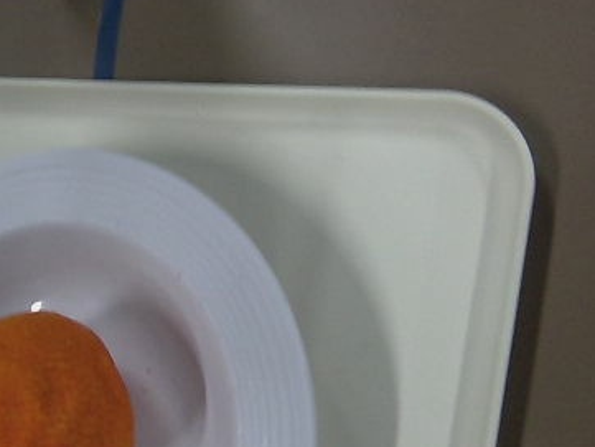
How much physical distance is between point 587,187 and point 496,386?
0.073 metres

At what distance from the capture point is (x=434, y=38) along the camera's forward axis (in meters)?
0.292

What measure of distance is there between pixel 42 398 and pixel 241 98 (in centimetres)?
13.9

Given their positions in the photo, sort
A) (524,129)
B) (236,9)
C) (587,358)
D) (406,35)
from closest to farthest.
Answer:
1. (587,358)
2. (524,129)
3. (406,35)
4. (236,9)

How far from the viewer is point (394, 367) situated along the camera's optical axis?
26.8 cm

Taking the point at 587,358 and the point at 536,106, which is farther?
the point at 536,106

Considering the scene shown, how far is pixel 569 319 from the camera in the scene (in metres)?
0.257

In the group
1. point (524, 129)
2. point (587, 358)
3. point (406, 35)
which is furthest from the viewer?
point (406, 35)

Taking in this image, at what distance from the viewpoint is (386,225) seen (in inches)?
11.04

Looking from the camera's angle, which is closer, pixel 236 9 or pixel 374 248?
pixel 374 248

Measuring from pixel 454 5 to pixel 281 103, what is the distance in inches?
2.86

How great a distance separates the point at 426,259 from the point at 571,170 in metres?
0.056

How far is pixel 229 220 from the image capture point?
272 mm

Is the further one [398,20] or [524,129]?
[398,20]

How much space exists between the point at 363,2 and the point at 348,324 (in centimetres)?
12.6

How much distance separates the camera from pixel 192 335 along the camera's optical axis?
0.280 metres

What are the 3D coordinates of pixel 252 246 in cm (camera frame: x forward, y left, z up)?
(26.7, 1.6, -0.8)

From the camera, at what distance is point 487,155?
27.5 centimetres

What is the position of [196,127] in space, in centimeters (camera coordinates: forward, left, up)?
(31.3, 4.1, 3.9)

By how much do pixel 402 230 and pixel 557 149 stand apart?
2.28 inches

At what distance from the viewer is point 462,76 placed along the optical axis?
0.286 meters

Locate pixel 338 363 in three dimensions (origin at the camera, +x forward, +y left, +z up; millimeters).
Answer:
(274, -15, -50)

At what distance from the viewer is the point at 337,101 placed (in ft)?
0.953
